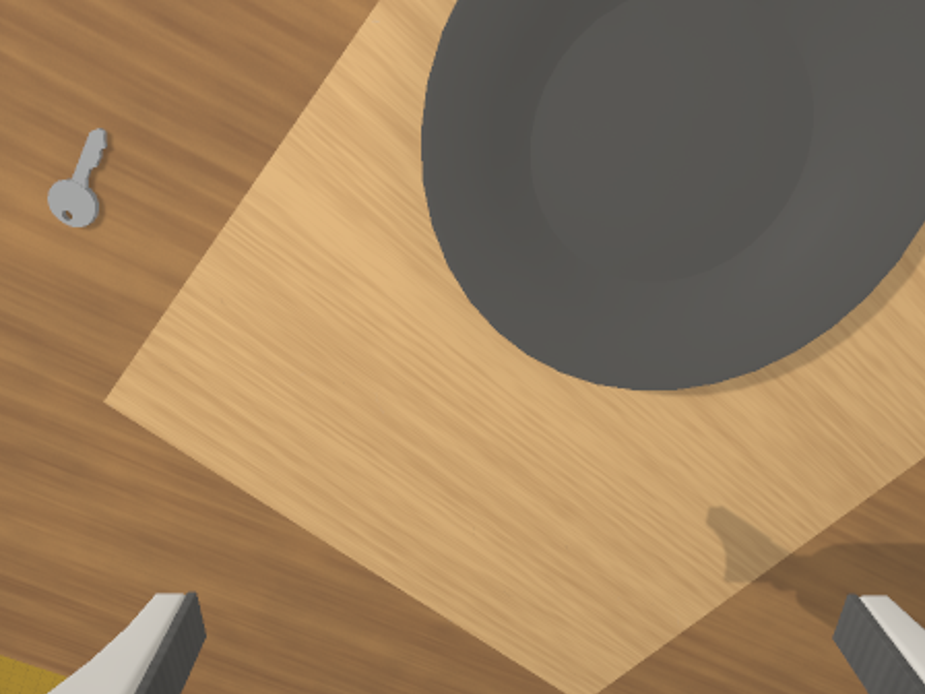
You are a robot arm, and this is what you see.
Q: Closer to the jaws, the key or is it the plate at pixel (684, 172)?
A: The plate.
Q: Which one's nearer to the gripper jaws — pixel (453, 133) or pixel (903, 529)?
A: Pixel (453, 133).
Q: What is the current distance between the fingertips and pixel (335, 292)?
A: 7.6 inches.
